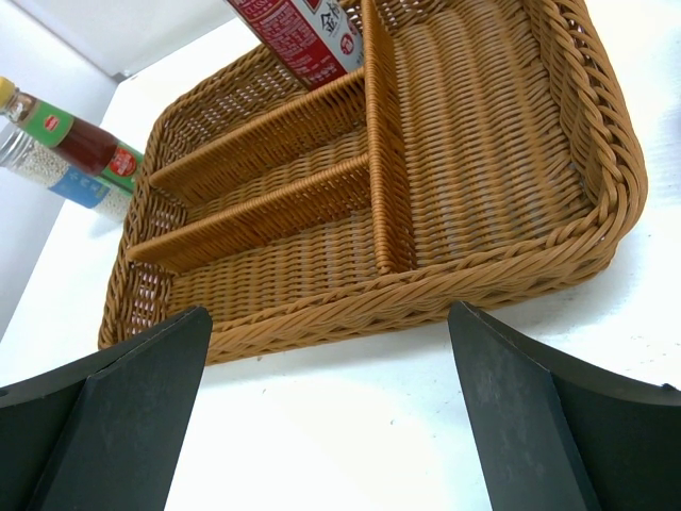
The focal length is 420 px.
Input: Advance the TCP 7 centimetres along its approach direction: would it remain short of the wicker tray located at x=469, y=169? (Y/N)
Output: Y.
Input: How far apart sideways are the gripper tips and the wicker tray, and in what direction in centimeters?
Output: right: 9.2
